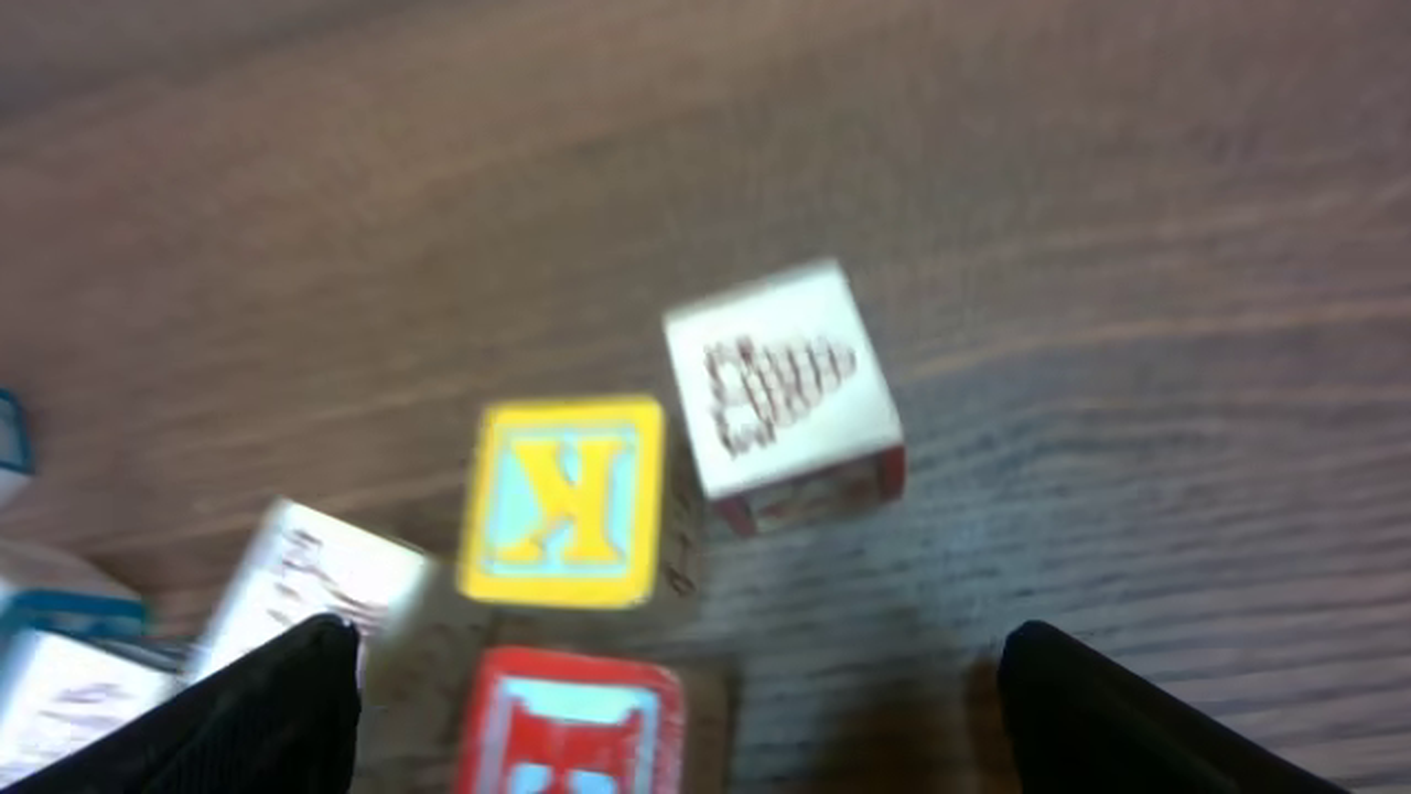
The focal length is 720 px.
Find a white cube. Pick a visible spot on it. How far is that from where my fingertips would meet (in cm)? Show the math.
Where the fingertips would meet: at (697, 656), depth: about 9.5 cm
White cube: at (783, 398), depth: about 10.6 cm
Forward = object depth - fingertip depth = 10.6 - 9.5 = 1.1 cm
Right of the fingertips: about 1.3 cm
Down from the fingertips: about -3.4 cm
Straight-line distance = sqrt(forward^2 + right^2 + down^2) = sqrt(1.1^2 + 1.3^2 + (-3.4)^2) = 3.8 cm
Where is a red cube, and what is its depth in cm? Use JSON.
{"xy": [569, 728], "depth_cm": 9.3}
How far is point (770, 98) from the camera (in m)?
0.168
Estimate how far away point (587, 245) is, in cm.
16.3
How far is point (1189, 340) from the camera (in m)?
0.125
